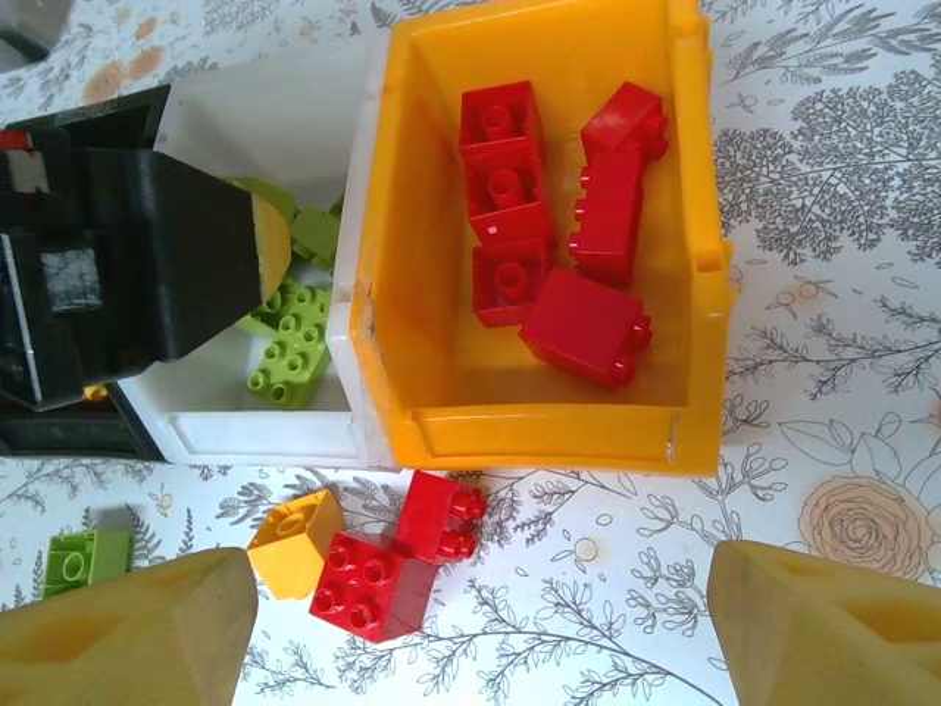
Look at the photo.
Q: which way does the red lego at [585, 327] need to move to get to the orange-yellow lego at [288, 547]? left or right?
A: Left
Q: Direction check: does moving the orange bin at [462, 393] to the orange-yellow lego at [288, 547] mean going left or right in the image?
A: Left
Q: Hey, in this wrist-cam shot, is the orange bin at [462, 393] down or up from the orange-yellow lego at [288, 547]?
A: Up
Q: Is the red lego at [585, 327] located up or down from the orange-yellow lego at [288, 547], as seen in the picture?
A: Up
